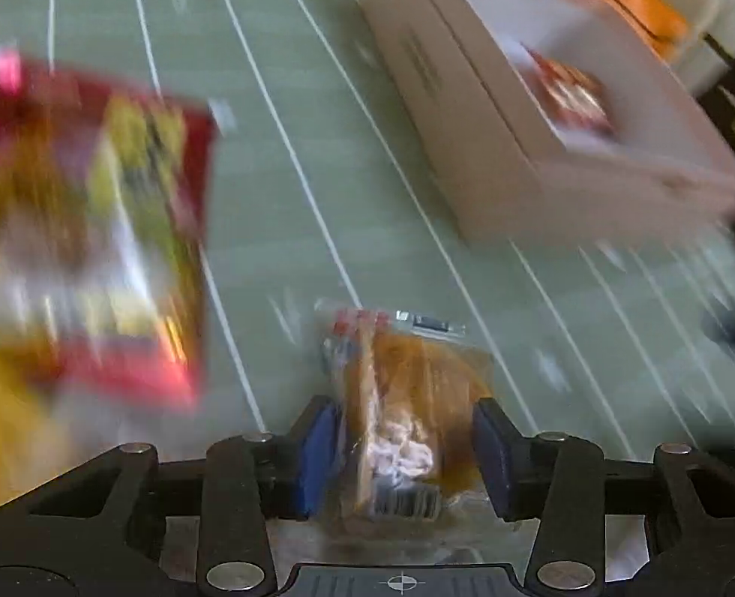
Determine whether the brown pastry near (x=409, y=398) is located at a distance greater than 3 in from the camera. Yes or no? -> Yes.
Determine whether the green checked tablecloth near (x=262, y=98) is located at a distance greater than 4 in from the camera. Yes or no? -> Yes.
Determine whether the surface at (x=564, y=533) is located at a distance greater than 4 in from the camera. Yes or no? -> No.
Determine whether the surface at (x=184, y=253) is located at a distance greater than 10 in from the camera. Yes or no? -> No.
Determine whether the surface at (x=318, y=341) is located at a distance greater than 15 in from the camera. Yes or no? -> No.
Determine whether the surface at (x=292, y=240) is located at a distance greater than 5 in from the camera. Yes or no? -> Yes.
